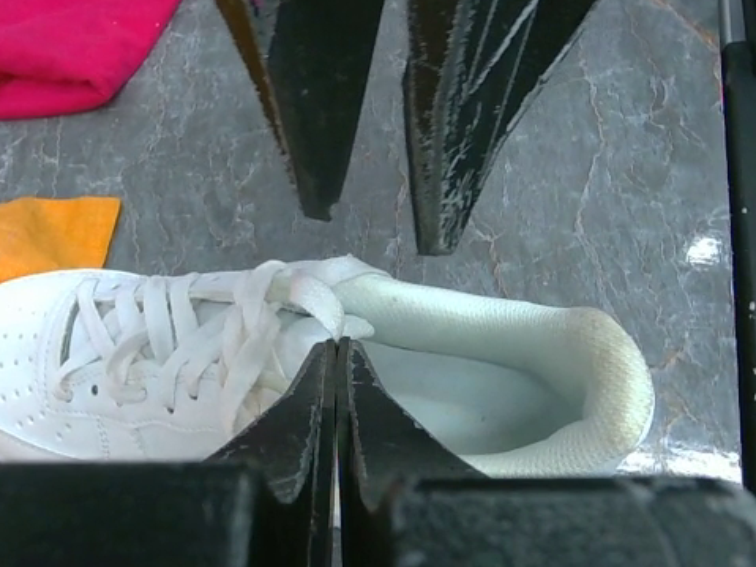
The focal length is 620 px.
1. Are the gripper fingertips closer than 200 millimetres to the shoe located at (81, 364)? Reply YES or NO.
YES
